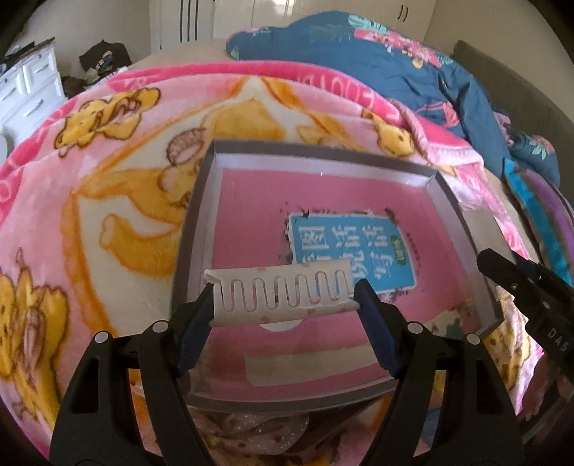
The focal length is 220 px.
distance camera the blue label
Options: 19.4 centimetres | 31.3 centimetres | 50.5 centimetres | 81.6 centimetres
19.4 centimetres
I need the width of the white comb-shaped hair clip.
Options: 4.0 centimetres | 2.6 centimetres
2.6 centimetres
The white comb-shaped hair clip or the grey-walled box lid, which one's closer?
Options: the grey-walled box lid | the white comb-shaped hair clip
the white comb-shaped hair clip
